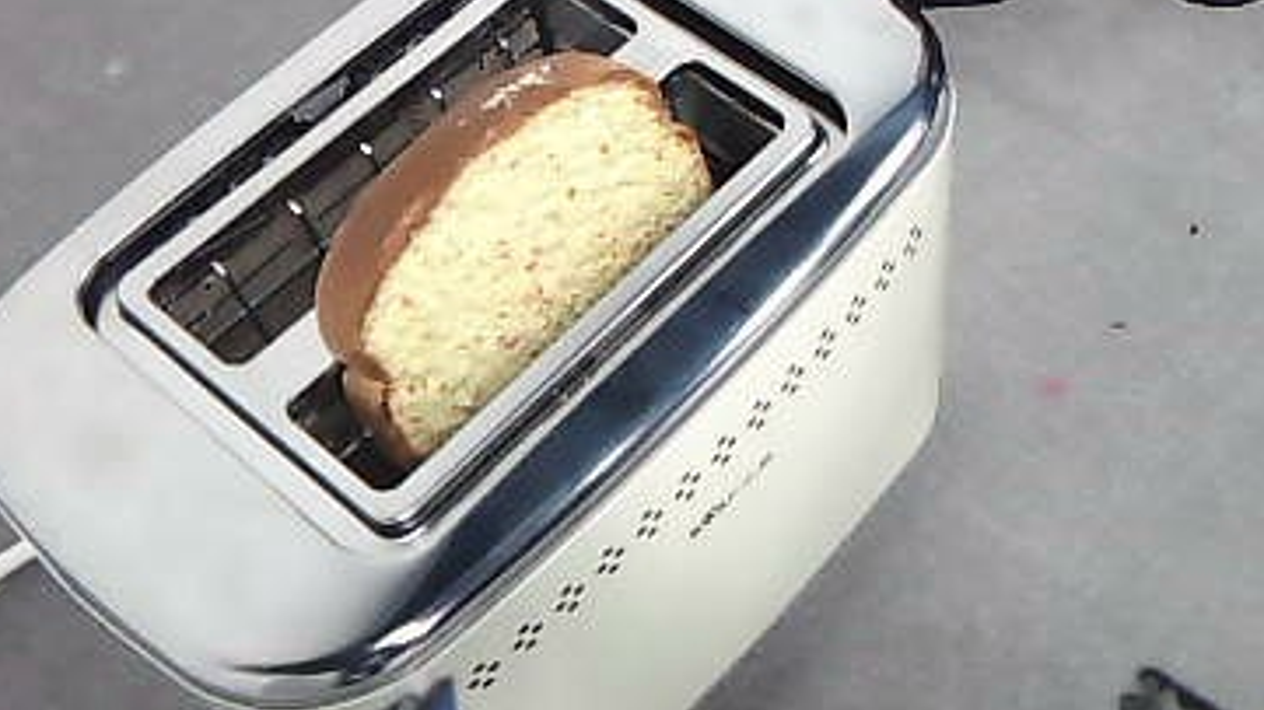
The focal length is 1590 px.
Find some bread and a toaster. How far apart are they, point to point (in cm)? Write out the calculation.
Bread: at (551, 176), depth ≈ 37.2 cm
Toaster: at (575, 564), depth ≈ 37.6 cm
Difference in the image plane ≈ 9.2 cm
Depth difference = 37.6 - 37.2 = 0.4 cm
Straight-line distance = sqrt(difference in the image plane^2 + depth difference^2) = sqrt(9.2^2 + 0.4^2) = 9.2 cm
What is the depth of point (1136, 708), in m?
0.13
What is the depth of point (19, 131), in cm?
66.2
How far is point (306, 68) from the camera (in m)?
0.44
